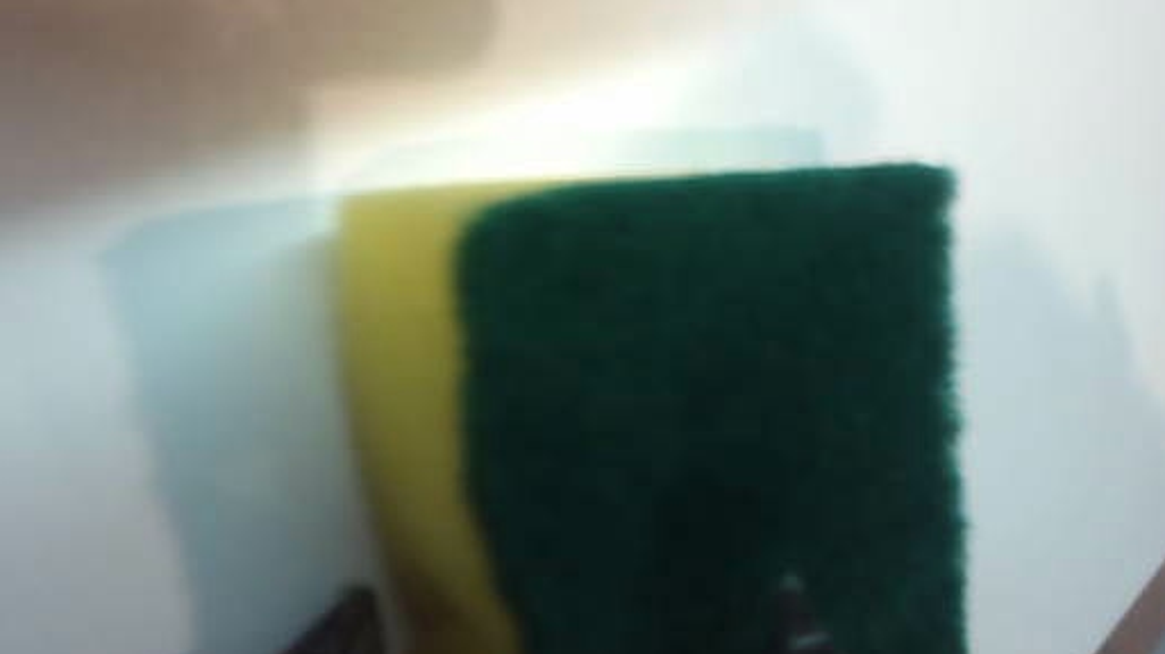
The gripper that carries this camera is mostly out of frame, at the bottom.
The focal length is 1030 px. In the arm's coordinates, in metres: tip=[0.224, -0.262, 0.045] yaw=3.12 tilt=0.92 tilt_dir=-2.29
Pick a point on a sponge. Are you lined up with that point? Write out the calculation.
Sponge: at (643, 400)
Going straight down, the gripper lands at: (570, 629)
Gap right in the picture ≈ 0.001 m
Gap up in the picture ≈ 0.021 m
Picture right, in the arm's axes = (cos(yaw), sin(yaw)) = (cos(3.12), sin(3.12)) = (-1.000, 0.022)
Picture up, in the arm's axes = (-sin(yaw), cos(yaw)) = (-0.022, -1.000)
Move = gap right · picture right + gap up · picture up = 0.001 · (-1.000, 0.022) + 0.021 · (-0.022, -1.000) = (-0.001, -0.021) m
Target = tip + move = (0.224, -0.262) + (-0.001, -0.021) = (0.223, -0.283) m
Distance to move = √((-0.001)² + (-0.021)²) = 0.021 m
Lined up (within 0.02 m)? 0.021 ≥ 0.02, so no
